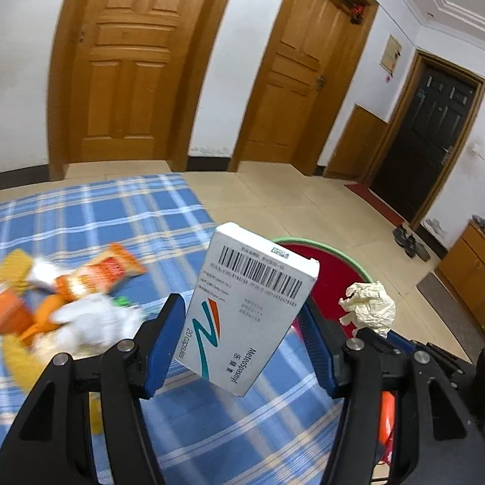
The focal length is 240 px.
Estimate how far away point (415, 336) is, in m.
1.013
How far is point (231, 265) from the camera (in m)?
0.103
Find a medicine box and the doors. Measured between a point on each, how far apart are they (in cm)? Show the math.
Medicine box: pixel (246, 310), depth ~ 10.5 cm
Doors: pixel (126, 70), depth ~ 112.7 cm
Difference across the image ~ 135.3 cm
Depth difference = 112.7 - 10.5 = 102.2 cm
Distance = sqrt(difference across the image**2 + depth difference**2) = sqrt(135.3**2 + 102.2**2) = 169.6 cm
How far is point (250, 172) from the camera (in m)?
1.953
